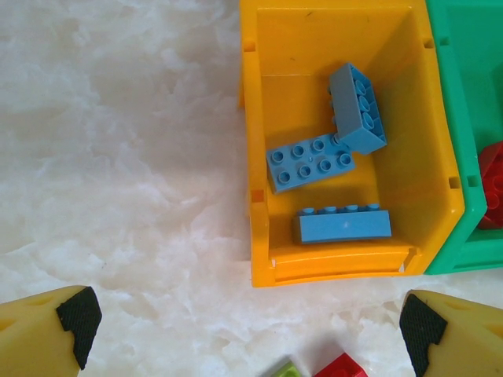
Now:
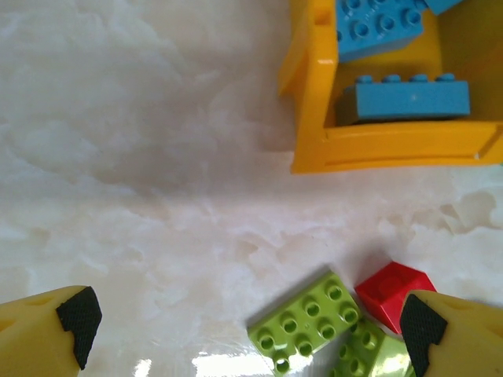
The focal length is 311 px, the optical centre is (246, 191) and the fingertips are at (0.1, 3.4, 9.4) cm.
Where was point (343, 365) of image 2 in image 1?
out of view
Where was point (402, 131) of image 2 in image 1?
[334, 256]
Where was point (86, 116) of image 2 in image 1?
[95, 236]
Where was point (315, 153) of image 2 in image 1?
[266, 275]
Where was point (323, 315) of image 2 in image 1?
out of view
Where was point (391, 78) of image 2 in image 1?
[329, 209]
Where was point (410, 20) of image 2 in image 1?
[343, 161]
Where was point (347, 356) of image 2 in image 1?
out of view
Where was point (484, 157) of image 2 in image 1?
[406, 271]
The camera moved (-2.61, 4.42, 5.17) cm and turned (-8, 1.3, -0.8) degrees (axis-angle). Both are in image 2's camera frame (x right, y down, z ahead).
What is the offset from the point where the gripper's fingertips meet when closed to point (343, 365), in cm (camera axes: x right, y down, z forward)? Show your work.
Match in image 1: out of view, so can't triangulate
Depth ≈ 18.0 cm
Right of the camera ≈ 5.7 cm
Down from the camera ≈ 10.3 cm
Offset = (right, down, depth) - fingertips = (5.7, 10.3, 18.0) - (0.1, 3.4, 9.4) = (5.6, 6.9, 8.6) cm
Between the fingers? no
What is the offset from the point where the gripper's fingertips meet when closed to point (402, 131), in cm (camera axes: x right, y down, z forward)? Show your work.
Match in image 1: (334, 256)
Lens distortion: small
With the camera's turn undone = (334, 256) rotated by (8, -1.3, 0.8) degrees = (324, 213)
Disparity in y = 213 - 131 = 82 px
Pixels from centre = 213 - 191 = 22 px
Depth = (focal length × move down - pixels from centre × move ahead) / disparity = (311 × 4.42 - 22 × 5.17) / 82 = (1374.62 - 113.74) / 82 = 1260.88 / 82 = 15.4 cm
Right of the camera = (x - centre x) × depth / focal length = (402 - 246) × 15.4 / 311 = 7.7 cm
Down from the camera = (y - centre y) × depth / focal length = (131 - 191) × 15.4 / 311 = -3.0 cm
Offset = (right, down, depth) - fingertips = (7.7, -3.0, 15.4) - (0.1, 3.4, 9.4) = (7.6, -6.4, 6.0) cm
Between the fingers? no
